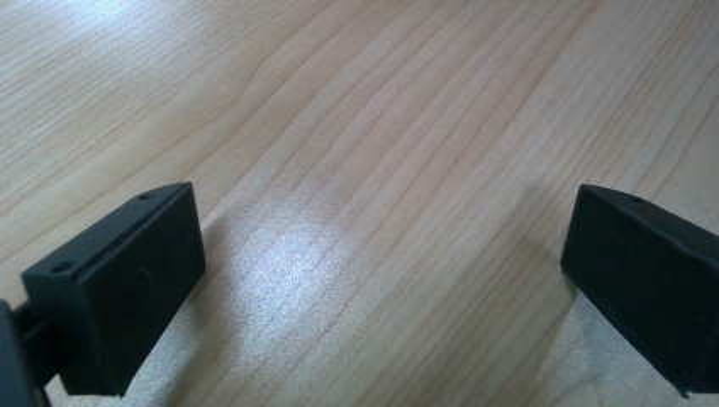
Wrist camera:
### Depth estimate for pixel [445, 182], please. Use metres.
0.106 metres

### closest to cam between pixel [144, 294] and pixel [501, 116]?
pixel [144, 294]

### Compute the depth of pixel [272, 273] in camera coordinates. Use metres.
0.095 metres

### Given pixel [216, 112] and pixel [623, 209], return the one farther from the camera.
pixel [216, 112]

### the depth at pixel [597, 224], in metres?
0.077 metres

### Could you work out the distance between pixel [272, 273] and pixel [144, 294], in metres?
0.033 metres

### Estimate, in the real 3D scene, the distance from pixel [445, 182] to pixel [216, 112]. Use metres.
0.073 metres

